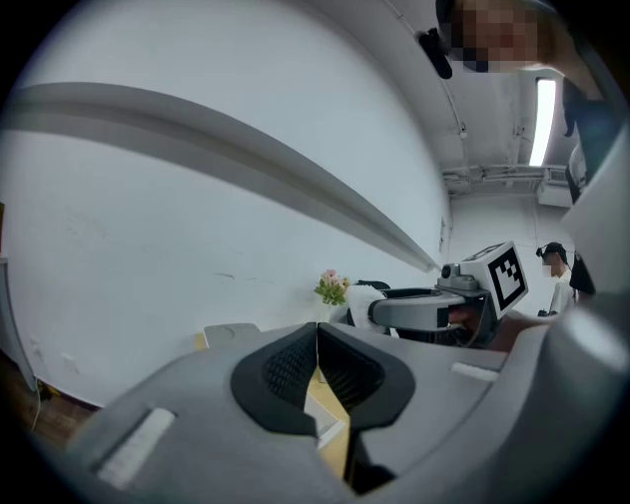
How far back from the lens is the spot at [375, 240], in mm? About 1209 mm
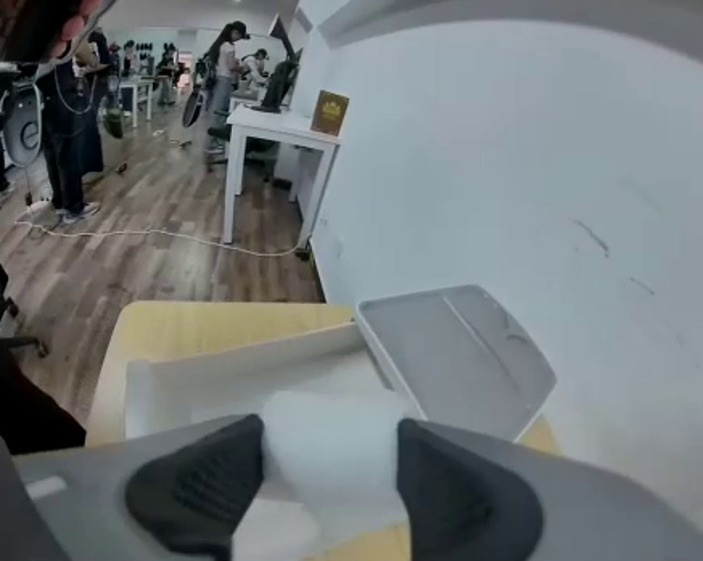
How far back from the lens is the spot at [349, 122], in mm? About 1298 mm
